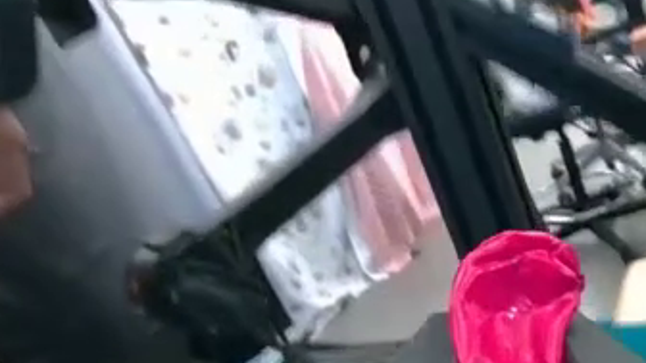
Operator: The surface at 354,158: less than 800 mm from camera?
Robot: yes
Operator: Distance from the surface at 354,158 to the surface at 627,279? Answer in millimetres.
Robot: about 229 mm
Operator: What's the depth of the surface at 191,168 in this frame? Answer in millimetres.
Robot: about 2358 mm
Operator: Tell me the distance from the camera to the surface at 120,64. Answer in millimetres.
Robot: about 2307 mm
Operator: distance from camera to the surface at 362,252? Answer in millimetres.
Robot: about 2734 mm
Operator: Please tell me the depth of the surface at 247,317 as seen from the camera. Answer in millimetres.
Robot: about 436 mm
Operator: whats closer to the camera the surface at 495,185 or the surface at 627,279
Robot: the surface at 495,185
